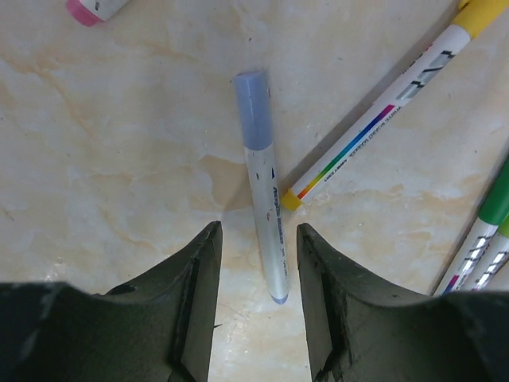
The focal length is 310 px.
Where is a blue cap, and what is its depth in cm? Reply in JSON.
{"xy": [251, 89], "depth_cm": 12.2}
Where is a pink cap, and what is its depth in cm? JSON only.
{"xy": [83, 16], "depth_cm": 10.9}
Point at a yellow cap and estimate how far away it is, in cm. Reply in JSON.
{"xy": [478, 13], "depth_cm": 11.6}
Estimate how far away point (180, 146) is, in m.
0.14
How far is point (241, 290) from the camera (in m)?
0.18
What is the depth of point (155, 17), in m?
0.12
